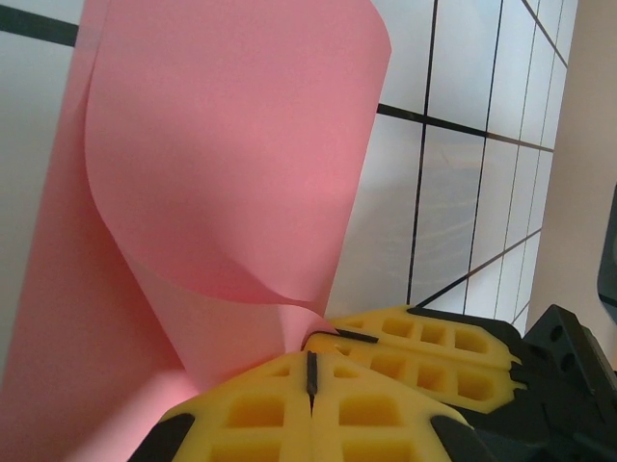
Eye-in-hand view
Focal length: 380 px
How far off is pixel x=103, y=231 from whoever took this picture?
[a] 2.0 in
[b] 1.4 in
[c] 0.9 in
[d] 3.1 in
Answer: [d] 3.1 in
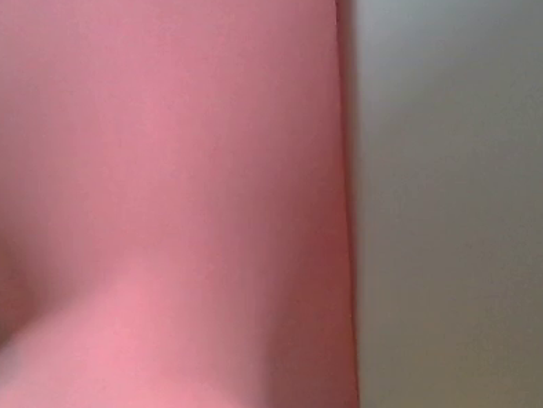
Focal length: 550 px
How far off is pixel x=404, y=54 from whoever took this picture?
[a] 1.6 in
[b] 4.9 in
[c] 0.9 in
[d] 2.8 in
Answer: [d] 2.8 in
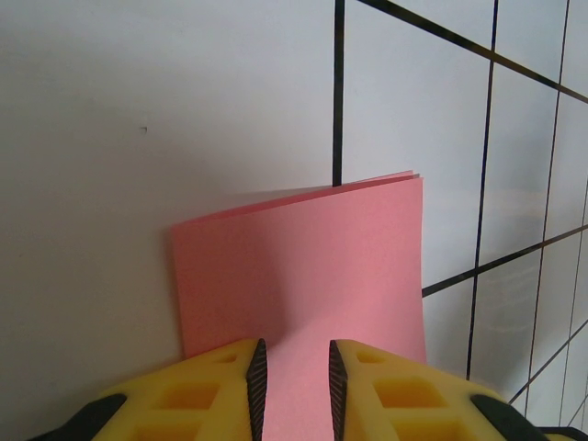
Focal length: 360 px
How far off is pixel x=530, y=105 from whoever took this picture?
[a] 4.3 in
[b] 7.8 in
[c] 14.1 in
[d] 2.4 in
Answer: [b] 7.8 in
